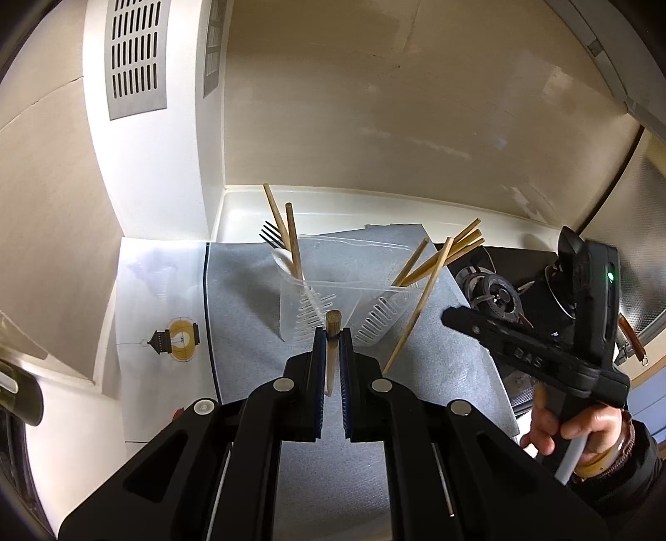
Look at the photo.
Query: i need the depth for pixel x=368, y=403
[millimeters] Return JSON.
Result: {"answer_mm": 74}
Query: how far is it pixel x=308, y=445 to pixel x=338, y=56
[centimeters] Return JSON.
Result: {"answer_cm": 52.9}
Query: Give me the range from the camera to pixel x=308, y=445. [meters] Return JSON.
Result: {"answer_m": 0.253}
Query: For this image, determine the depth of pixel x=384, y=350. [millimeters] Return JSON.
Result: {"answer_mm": 355}
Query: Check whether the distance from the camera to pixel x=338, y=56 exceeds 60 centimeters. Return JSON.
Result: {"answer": false}
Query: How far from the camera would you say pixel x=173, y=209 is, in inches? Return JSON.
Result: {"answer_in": 11.2}
